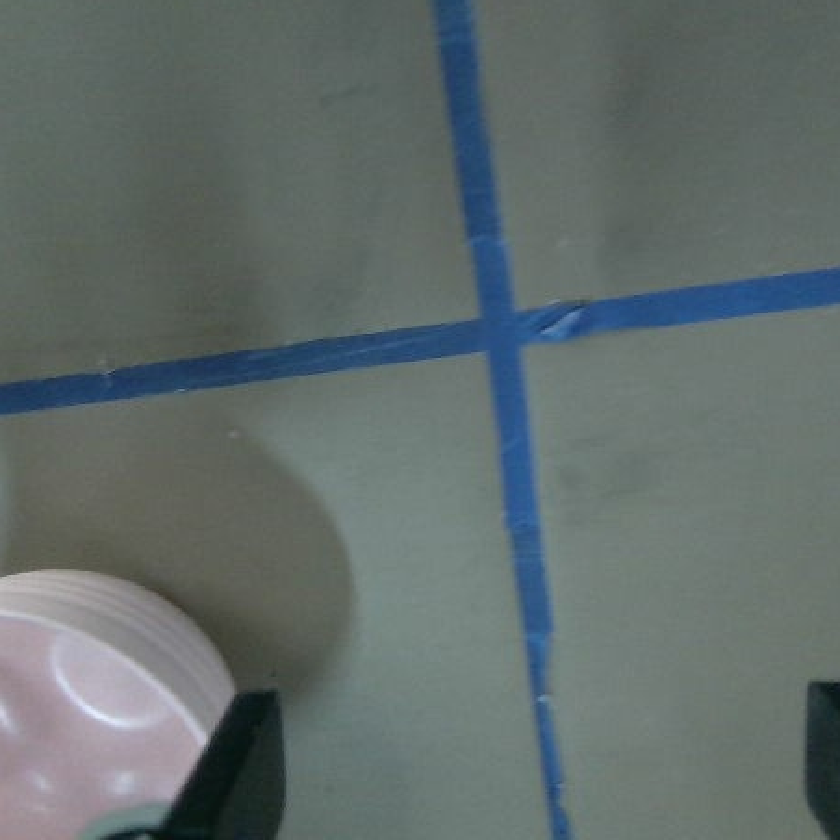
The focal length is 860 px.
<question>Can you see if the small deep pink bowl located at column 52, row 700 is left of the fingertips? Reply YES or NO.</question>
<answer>YES</answer>
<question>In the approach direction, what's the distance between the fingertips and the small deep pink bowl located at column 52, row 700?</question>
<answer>To be level with the small deep pink bowl located at column 52, row 700, the gripper must still advance 13.0 centimeters.</answer>
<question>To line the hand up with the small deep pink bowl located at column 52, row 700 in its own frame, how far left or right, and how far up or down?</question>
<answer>To center the small deep pink bowl located at column 52, row 700 on the tool axis, the gripper moves 15.9 centimeters to the left and 6.1 centimeters down.</answer>
